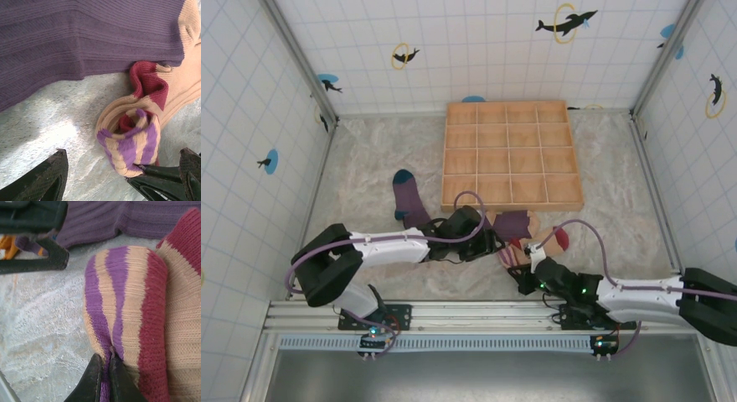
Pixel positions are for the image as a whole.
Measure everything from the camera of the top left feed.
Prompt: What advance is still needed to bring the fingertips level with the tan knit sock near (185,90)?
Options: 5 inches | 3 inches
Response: 5 inches

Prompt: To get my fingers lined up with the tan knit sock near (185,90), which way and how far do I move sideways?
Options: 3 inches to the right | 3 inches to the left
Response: 3 inches to the right

